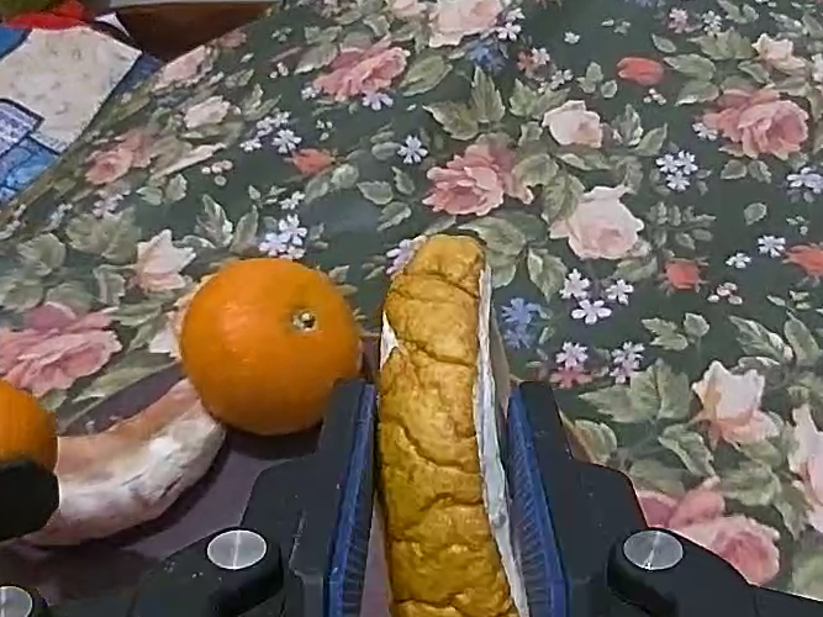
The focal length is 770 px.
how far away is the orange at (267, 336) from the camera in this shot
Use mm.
243 millimeters
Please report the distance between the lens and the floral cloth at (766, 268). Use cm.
31.5 centimeters
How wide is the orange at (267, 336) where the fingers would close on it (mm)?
62 millimeters
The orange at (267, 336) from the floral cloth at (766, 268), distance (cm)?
21.5 centimeters
